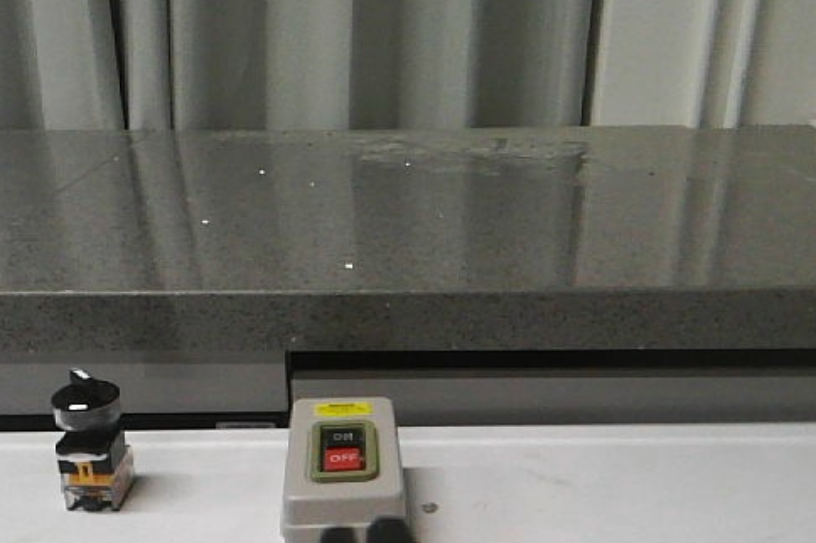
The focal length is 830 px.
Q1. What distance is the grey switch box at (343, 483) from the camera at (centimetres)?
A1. 40.0 cm

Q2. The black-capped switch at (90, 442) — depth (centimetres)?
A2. 44.6 cm

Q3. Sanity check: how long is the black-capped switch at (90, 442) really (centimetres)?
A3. 7.6 cm

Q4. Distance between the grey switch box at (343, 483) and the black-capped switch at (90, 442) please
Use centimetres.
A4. 14.4 cm

